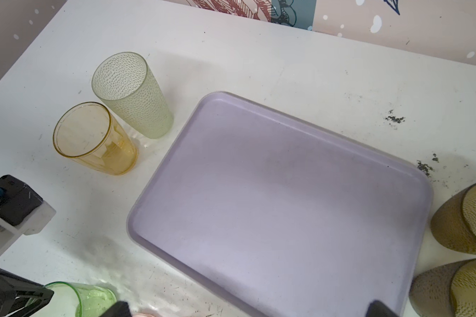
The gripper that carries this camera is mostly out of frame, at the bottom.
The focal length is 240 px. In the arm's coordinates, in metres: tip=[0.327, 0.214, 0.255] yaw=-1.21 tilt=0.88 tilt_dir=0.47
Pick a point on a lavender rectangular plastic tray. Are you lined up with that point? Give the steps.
Lavender rectangular plastic tray: pixel (288, 216)
Going straight down, the gripper lands at: (269, 293)
Offset right in the image ≈ 0.032 m
Offset up in the image ≈ 0.095 m
Image right, in the arm's axes = (cos(yaw), sin(yaw)) = (cos(-1.21), sin(-1.21)) = (0.353, -0.936)
Image up, in the arm's axes = (-sin(yaw), cos(yaw)) = (0.936, 0.353)
Move = offset right × image right + offset up × image up = 0.032 × (0.353, -0.936) + 0.095 × (0.936, 0.353) = (0.100, 0.004) m
New position = tip + move = (0.327, 0.214) + (0.100, 0.004) = (0.427, 0.218) m
Distance to move = √(0.100² + 0.004²) = 0.100 m
Lined up (within 0.02 m)? 0.100 ≥ 0.02, so no
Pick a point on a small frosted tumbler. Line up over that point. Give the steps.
Small frosted tumbler: pixel (125, 86)
Going straight down, the gripper lands at: (269, 293)
Offset right in the image ≈ -0.208 m
Offset up in the image ≈ 0.276 m
Image right, in the arm's axes = (cos(yaw), sin(yaw)) = (cos(-1.21), sin(-1.21)) = (0.353, -0.936)
Image up, in the arm's axes = (-sin(yaw), cos(yaw)) = (0.936, 0.353)
Move = offset right × image right + offset up × image up = -0.208 × (0.353, -0.936) + 0.276 × (0.936, 0.353) = (0.185, 0.292) m
New position = tip + move = (0.327, 0.214) + (0.185, 0.292) = (0.512, 0.506) m
Distance to move = √(0.185² + 0.292²) = 0.346 m
Lined up before the move (within 0.02 m)? 0.346 ≥ 0.02, so no
